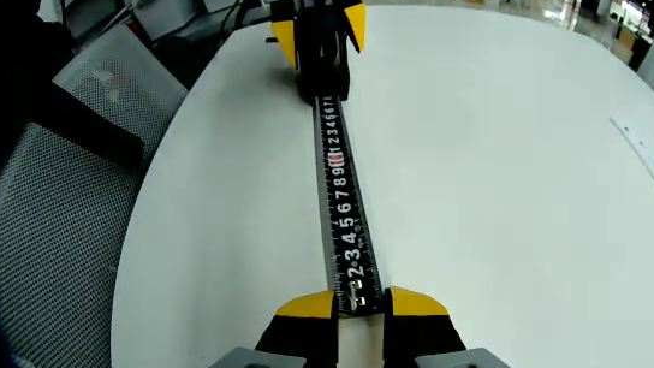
- Measure the width of the black tape measure from the image.
- About 2.4 cm
